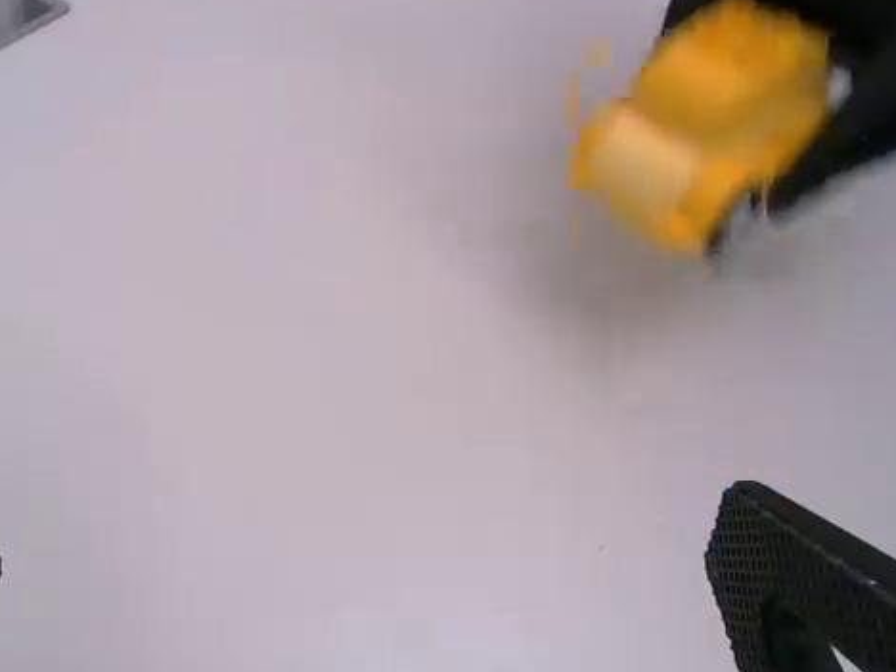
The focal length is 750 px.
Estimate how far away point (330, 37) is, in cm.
40.9
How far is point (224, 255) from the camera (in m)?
0.30
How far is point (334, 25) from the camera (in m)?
0.42
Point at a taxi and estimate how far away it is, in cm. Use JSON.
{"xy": [707, 127], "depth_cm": 22.6}
